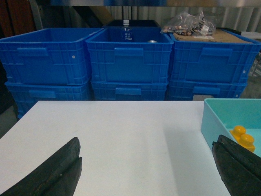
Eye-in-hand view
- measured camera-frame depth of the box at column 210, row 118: 414 millimetres
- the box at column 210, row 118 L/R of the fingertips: Right
